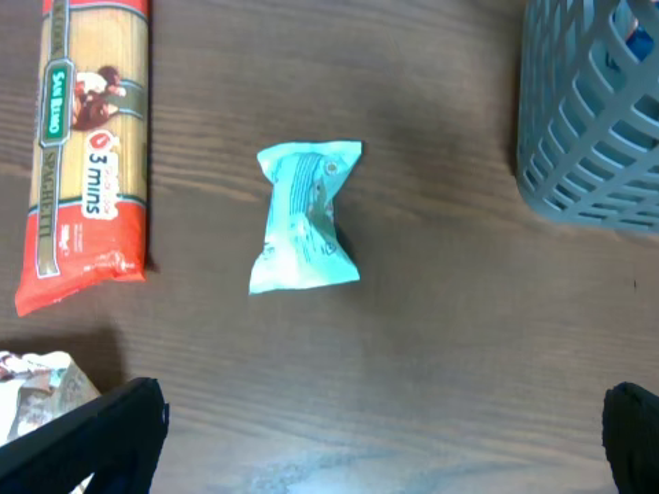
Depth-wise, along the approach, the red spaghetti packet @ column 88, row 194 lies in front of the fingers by 24.4 centimetres.
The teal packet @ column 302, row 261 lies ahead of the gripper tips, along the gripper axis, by 21.2 centimetres.
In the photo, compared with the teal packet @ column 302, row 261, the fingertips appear lower.
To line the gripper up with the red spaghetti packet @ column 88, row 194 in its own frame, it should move 22.3 centimetres left and 3.8 centimetres down.
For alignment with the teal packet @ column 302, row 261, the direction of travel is left.
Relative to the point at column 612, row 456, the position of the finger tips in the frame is higher.
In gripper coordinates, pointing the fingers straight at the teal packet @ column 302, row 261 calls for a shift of 5.9 centimetres left and 7.7 centimetres down.
